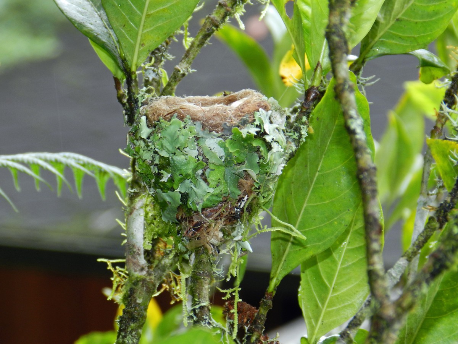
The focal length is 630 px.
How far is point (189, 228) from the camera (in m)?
0.210
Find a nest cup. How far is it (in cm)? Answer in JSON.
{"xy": [210, 161], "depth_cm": 21.6}
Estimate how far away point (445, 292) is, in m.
0.212
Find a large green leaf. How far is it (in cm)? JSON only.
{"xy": [316, 187], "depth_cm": 21.8}
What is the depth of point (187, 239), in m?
0.211
